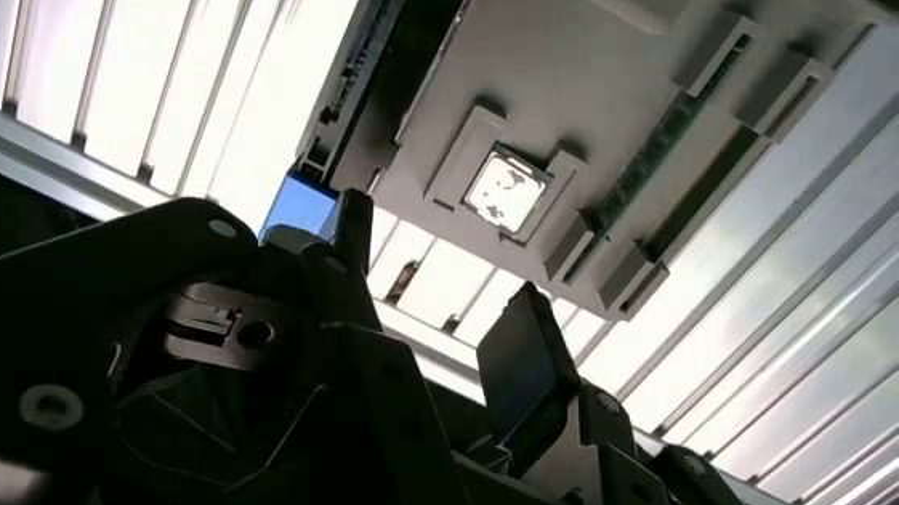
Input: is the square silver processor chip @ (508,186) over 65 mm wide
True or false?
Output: False.
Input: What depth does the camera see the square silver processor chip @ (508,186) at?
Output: Roughly 32.5 cm.
